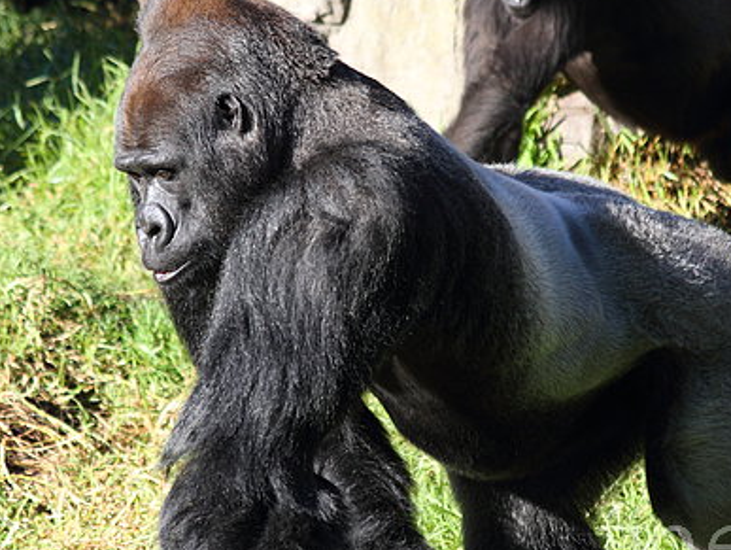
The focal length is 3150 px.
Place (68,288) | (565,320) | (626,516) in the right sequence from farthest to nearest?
(68,288)
(626,516)
(565,320)

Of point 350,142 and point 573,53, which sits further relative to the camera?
point 573,53

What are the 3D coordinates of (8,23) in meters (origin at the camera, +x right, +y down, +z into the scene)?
(-1.96, -1.38, 17.34)

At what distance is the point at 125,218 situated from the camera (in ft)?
44.0

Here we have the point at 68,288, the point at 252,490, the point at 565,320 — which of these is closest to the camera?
the point at 252,490

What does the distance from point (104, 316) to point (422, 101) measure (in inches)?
104

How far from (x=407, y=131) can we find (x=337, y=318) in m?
0.60

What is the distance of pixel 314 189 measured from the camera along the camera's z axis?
17.9ft

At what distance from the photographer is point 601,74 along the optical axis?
1257 cm

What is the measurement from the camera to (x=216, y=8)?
590cm

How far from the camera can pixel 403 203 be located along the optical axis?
17.9 ft

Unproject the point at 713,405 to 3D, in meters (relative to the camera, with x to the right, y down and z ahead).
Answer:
(0.71, 0.27, 6.41)

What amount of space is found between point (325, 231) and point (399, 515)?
4.01 feet

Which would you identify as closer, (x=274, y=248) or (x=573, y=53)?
(x=274, y=248)

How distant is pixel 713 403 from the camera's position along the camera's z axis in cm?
641

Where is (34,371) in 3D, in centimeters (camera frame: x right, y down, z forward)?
(-114, 33, 1087)

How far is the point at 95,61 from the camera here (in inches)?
635

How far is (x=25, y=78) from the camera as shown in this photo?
16.3 meters

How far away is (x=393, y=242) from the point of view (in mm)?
5410

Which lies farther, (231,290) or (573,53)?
(573,53)

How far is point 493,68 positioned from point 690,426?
5.92m

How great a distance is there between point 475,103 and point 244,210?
6.61m

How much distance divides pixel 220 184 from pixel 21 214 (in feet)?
27.4
